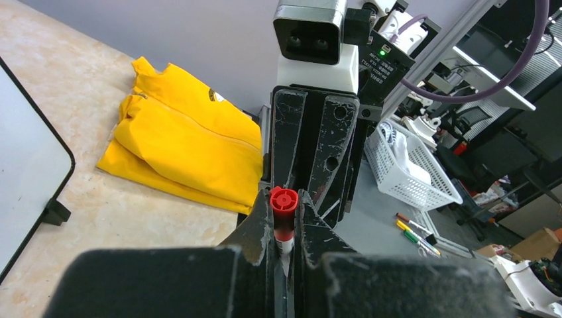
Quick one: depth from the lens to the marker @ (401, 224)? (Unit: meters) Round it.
~0.73 m
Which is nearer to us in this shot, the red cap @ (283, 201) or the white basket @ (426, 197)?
the red cap
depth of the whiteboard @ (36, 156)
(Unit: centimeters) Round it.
~30 cm
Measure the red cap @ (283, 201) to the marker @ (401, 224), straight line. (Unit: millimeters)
~696 mm
